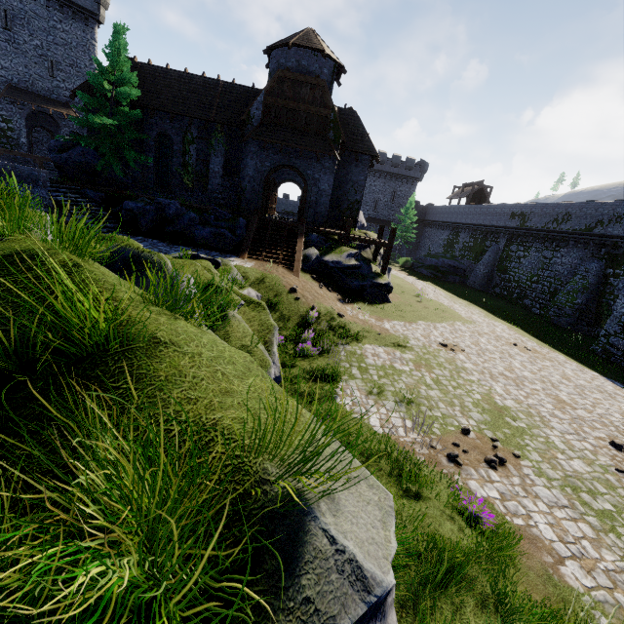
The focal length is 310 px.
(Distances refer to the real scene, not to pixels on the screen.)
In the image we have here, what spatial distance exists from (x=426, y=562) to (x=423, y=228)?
62395 millimetres

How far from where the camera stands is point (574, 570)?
5367mm

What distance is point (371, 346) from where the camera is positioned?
44.0 ft

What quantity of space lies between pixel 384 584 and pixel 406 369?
10.6 metres

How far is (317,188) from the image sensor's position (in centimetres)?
2198

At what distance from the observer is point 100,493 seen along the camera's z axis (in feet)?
4.99

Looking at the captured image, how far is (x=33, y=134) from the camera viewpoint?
36.8 metres

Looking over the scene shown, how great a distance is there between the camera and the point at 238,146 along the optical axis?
77.4ft

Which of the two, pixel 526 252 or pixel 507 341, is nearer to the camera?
pixel 507 341

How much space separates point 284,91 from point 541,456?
22996 millimetres

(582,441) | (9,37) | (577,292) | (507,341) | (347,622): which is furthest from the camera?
(9,37)

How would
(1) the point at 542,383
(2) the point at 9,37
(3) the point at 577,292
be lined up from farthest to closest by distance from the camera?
(2) the point at 9,37 → (3) the point at 577,292 → (1) the point at 542,383

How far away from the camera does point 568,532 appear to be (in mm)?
6109

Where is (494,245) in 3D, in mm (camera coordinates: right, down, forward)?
(22321, -8154, 38094)

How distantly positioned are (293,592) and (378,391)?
8.58m

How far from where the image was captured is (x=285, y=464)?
2275 millimetres

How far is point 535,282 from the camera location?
3134 centimetres

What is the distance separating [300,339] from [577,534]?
9.23m

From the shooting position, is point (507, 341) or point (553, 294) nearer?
point (507, 341)

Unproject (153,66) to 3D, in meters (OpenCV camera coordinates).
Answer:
(-11.67, -18.06, 22.98)

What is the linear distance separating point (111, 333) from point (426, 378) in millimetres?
10945

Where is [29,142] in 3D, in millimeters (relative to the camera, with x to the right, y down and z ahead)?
(-28738, -17223, 31766)

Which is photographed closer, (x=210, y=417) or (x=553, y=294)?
(x=210, y=417)
